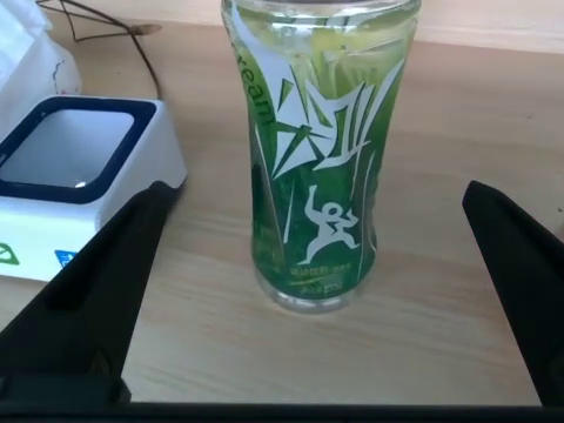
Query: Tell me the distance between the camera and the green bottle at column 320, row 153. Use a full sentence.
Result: In this image, the depth of the green bottle at column 320, row 153 is roughly 14.0 cm.
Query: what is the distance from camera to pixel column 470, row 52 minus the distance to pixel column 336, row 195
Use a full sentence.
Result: How much farther pixel column 470, row 52 is than pixel column 336, row 195 from the camera: 30.1 cm.
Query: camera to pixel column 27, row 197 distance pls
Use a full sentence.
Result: Measured from the camera, pixel column 27, row 197 is 21.3 cm away.
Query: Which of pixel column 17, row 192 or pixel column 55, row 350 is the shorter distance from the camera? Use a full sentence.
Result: Of pixel column 17, row 192 and pixel column 55, row 350, the one in front from the camera's view is pixel column 55, row 350.
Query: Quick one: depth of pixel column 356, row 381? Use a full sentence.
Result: The scene depth at pixel column 356, row 381 is 19.9 cm.
